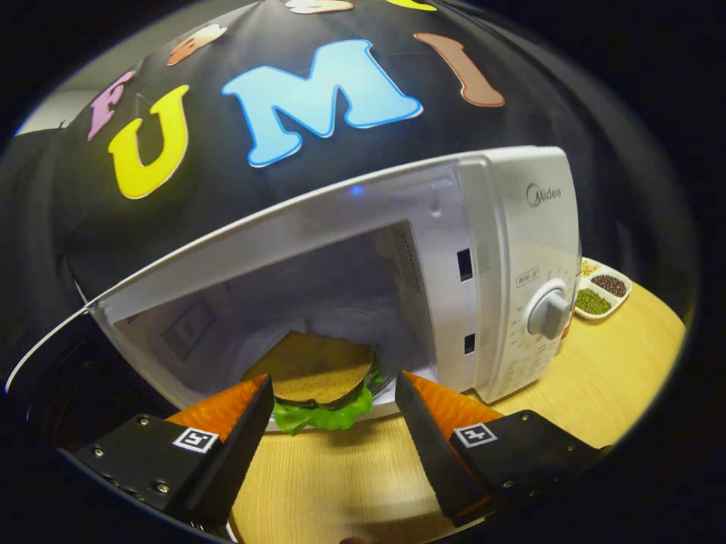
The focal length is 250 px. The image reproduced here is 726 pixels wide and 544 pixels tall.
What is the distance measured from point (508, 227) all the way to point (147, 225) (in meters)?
0.663

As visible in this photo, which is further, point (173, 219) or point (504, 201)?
point (173, 219)

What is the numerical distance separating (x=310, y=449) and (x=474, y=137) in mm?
633

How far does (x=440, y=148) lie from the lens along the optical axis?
40.8cm

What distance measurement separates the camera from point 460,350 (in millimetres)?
153

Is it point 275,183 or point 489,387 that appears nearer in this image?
point 489,387

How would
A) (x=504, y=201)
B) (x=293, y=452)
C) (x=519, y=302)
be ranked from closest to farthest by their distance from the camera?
(x=504, y=201) < (x=519, y=302) < (x=293, y=452)

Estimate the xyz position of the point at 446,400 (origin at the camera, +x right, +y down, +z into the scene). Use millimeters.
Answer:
(43, 70, 101)

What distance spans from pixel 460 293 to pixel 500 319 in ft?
0.100

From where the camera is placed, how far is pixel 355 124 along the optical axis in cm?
38.3

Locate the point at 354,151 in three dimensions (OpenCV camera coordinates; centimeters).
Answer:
(-1.0, -25.5, 40.7)

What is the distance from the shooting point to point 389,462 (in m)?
0.156

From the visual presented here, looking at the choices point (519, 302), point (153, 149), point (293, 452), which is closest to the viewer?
point (519, 302)

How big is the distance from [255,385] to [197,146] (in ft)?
1.786

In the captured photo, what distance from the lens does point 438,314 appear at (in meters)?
0.137

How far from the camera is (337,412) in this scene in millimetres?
153

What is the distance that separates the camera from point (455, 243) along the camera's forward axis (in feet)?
0.387

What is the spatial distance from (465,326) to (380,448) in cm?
15.7

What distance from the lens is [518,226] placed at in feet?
0.324

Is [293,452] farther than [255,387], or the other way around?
[293,452]

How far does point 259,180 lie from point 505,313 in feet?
1.535

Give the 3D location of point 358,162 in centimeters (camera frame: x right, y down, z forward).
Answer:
(-0.4, -23.1, 41.6)

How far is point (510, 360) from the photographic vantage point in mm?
141
